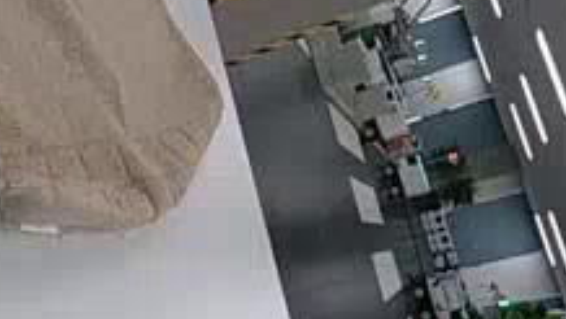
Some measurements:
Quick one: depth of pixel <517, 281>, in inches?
Approximately 459.8 inches
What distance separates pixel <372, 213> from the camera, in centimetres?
Approximately 761.5 centimetres
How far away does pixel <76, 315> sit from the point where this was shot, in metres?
Approximately 0.284 metres
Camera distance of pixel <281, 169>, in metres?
Approximately 4.089 metres
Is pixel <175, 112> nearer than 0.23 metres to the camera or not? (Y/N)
N
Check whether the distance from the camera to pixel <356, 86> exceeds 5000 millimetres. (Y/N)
Y
